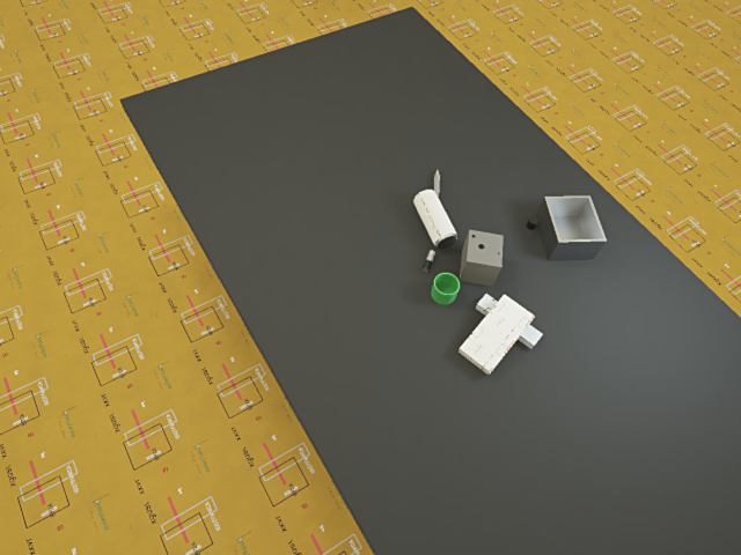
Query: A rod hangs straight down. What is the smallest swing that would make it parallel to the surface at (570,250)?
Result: ~0 deg
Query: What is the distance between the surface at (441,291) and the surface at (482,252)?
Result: ~12 centimeters
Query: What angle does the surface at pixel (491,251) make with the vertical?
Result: ~90 deg
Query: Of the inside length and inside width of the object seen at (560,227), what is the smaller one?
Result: ~9 centimeters
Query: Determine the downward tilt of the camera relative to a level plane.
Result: ~58 deg
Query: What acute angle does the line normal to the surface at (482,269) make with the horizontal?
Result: ~1 deg
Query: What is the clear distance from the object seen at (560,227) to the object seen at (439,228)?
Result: ~20 centimeters
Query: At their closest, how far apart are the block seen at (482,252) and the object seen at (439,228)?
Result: ~2 centimeters
